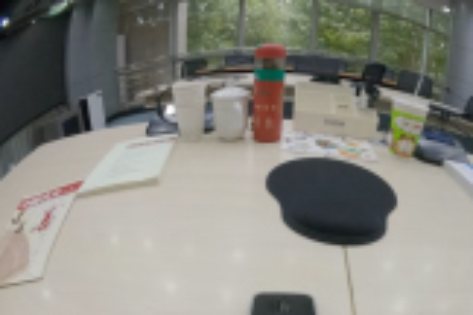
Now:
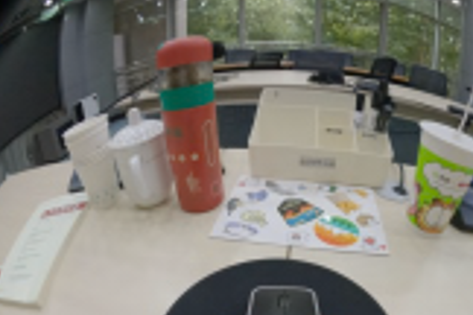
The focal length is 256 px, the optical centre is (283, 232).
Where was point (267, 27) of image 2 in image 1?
[260, 32]
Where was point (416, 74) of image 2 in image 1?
[404, 78]
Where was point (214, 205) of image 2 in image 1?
[277, 139]
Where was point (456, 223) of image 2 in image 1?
[419, 156]
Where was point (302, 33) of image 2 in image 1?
[294, 39]
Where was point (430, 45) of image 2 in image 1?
[420, 50]
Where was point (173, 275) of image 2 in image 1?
[266, 162]
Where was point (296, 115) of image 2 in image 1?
[319, 97]
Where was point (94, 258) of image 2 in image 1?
[202, 159]
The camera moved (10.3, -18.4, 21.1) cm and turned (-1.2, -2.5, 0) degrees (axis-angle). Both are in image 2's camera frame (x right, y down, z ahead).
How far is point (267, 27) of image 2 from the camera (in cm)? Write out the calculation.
Match in image 1: (260, 32)
Lens distortion: too large to triangulate
Depth ≈ 363.2 cm
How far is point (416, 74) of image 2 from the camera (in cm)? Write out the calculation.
Match in image 1: (404, 78)
Lens distortion: too large to triangulate
Depth ≈ 224.2 cm
